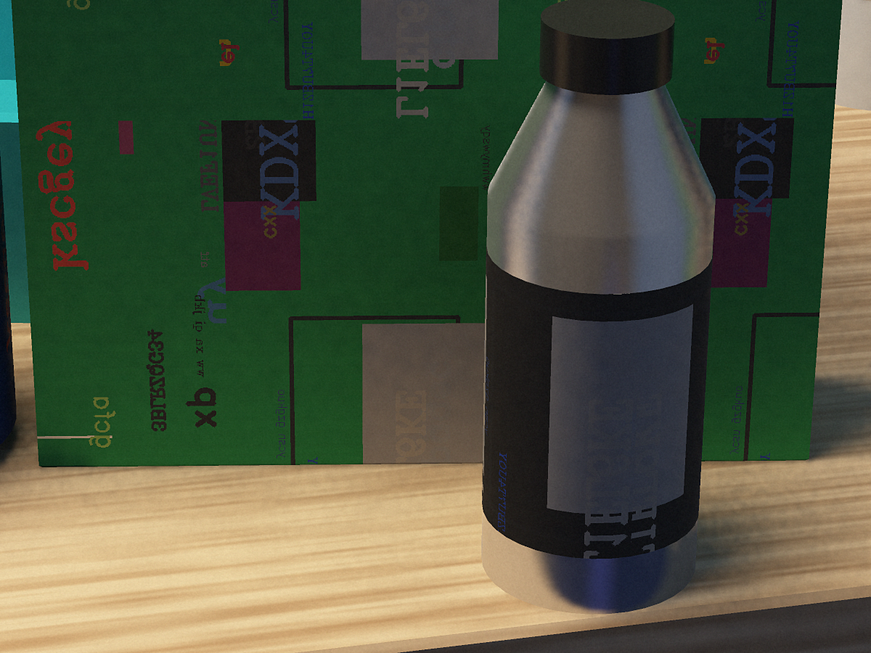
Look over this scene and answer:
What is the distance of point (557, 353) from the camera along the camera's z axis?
61.5 centimetres

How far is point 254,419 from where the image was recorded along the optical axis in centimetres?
70.2

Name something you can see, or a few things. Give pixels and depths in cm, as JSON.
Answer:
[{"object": "bottle", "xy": [596, 323], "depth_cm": 61.0}]

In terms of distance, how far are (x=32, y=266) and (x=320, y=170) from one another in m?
0.077

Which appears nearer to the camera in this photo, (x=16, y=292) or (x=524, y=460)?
(x=524, y=460)

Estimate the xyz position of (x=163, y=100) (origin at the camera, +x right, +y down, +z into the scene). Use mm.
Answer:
(-67, -55, 665)

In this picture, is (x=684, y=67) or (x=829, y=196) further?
(x=829, y=196)

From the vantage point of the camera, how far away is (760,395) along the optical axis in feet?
2.311

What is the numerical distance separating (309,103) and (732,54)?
0.342 ft

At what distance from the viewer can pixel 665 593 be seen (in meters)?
0.646

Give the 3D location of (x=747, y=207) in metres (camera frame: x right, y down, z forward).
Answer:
(0.078, -0.030, 0.682)

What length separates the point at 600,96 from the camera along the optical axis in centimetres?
60.1

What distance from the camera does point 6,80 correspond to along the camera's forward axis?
972mm

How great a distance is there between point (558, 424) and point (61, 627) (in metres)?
0.125

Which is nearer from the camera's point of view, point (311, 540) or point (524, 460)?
point (524, 460)

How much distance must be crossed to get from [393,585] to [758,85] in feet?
0.498

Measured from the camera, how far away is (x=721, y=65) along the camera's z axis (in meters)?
0.666

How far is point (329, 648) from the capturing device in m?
0.626
